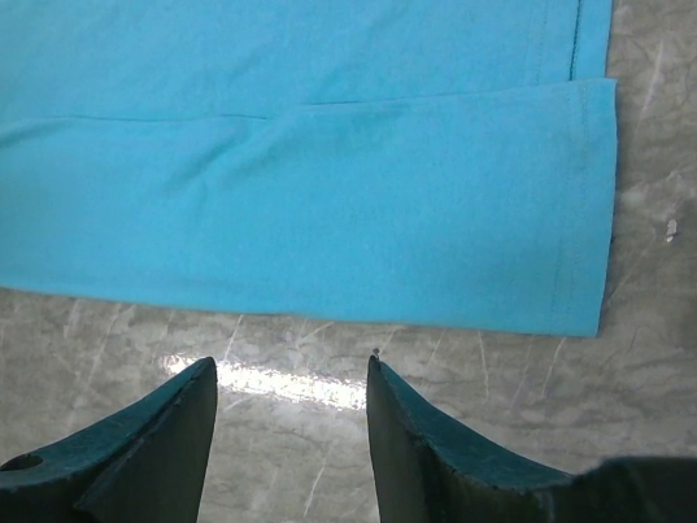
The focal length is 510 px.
Question: In this picture, the teal cloth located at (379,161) is left of the gripper or right?
Answer: Right

Question: Is the gripper going to be short of the teal cloth even after moving 5.8 centimetres in the direction it points? Reply YES or NO.
Answer: YES

